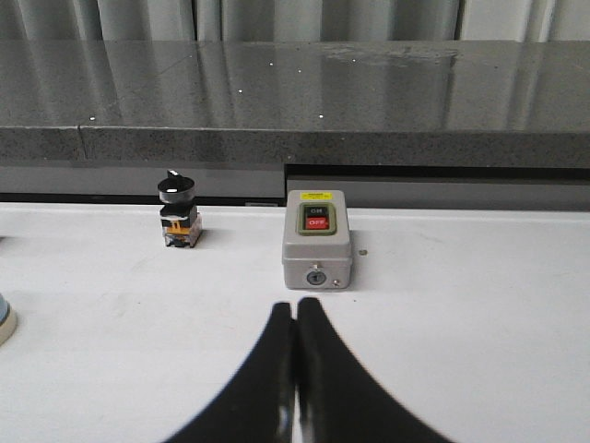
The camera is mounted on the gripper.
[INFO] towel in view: No.
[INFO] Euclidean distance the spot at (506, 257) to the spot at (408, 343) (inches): 6
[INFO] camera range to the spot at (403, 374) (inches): 12
